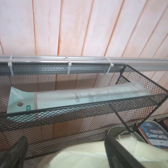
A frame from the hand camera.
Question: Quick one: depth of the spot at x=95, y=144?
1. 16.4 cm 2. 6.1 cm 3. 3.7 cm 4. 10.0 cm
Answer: 1. 16.4 cm

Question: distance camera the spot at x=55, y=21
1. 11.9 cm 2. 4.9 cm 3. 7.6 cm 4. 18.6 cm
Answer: 4. 18.6 cm

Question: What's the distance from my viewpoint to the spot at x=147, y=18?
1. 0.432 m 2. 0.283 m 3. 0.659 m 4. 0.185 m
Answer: 2. 0.283 m

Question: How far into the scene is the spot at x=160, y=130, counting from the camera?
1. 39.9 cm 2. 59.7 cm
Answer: 2. 59.7 cm

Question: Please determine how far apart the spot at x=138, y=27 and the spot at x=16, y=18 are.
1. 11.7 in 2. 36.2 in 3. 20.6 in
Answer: 1. 11.7 in

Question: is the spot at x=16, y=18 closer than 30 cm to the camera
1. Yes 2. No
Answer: 1. Yes

